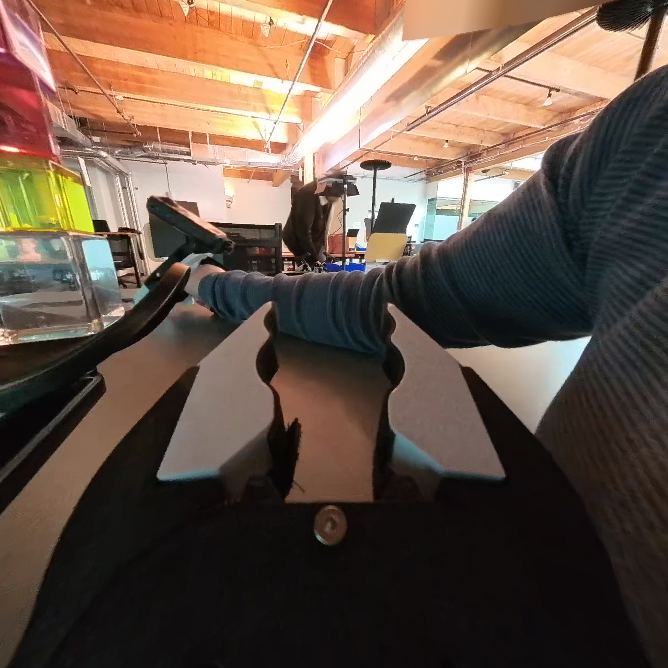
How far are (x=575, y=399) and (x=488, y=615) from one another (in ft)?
0.44

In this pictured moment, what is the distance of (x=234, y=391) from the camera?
0.270ft

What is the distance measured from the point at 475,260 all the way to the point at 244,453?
244mm

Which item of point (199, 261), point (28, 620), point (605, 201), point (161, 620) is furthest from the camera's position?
point (199, 261)

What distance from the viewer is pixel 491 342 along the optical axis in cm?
26.5

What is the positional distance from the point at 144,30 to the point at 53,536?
208.03 inches

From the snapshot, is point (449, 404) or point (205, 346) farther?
point (205, 346)

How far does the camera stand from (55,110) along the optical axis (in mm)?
4000

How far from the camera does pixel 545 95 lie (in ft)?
16.12

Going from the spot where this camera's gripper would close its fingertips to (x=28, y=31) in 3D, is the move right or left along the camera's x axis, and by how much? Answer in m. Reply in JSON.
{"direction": "left", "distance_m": 0.107}

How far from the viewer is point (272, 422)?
0.07 metres

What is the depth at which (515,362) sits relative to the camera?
0.976ft

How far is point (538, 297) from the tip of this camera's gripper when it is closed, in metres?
0.17

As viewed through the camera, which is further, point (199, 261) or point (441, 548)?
point (199, 261)

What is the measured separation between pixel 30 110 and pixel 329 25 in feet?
13.82

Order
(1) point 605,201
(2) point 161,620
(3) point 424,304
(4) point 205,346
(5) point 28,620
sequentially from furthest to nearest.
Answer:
(4) point 205,346
(3) point 424,304
(1) point 605,201
(5) point 28,620
(2) point 161,620

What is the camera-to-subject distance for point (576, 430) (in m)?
0.13

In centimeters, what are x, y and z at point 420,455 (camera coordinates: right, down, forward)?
(2.0, 2.9, 6.6)

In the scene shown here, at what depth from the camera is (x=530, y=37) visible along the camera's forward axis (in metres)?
3.29

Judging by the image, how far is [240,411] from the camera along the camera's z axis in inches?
3.01

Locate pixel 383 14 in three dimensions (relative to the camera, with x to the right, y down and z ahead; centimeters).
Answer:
(52.6, -341.6, 299.2)

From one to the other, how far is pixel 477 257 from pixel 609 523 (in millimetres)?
194

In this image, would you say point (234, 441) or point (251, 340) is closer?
point (234, 441)

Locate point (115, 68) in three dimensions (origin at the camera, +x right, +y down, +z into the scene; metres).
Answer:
(-3.254, -3.958, 4.170)

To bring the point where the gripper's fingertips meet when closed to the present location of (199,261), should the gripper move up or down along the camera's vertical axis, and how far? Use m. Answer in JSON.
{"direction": "up", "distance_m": 0.100}

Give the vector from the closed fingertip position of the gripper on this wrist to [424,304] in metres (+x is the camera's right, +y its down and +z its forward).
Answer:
(0.088, -0.013, 0.119)

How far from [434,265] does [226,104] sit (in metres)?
6.20
